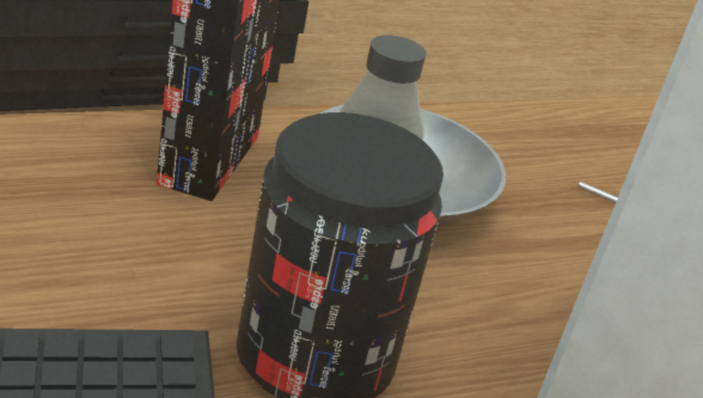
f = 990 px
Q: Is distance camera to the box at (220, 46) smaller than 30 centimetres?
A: no
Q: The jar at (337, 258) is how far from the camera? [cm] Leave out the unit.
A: 45.4
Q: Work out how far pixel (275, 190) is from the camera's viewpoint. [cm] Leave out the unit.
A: 46.5
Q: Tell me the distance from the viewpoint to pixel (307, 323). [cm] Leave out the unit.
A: 47.7
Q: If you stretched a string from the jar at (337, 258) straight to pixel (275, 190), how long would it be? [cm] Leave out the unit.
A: 4.4
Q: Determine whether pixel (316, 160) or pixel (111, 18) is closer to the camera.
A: pixel (316, 160)
